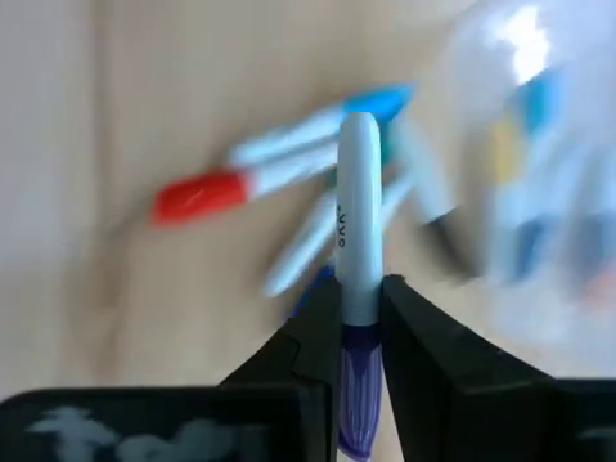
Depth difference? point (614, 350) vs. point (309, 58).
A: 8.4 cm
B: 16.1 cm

A: 8.4 cm

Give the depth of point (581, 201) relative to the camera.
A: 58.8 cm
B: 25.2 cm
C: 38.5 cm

B: 25.2 cm

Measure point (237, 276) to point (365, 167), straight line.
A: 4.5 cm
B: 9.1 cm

B: 9.1 cm

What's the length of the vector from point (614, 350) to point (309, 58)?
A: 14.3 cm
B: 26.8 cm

B: 26.8 cm

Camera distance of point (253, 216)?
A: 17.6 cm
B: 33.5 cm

A: 17.6 cm

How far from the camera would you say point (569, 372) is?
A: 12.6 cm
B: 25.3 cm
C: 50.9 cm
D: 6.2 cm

B: 25.3 cm

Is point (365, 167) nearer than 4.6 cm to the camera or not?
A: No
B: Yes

A: No

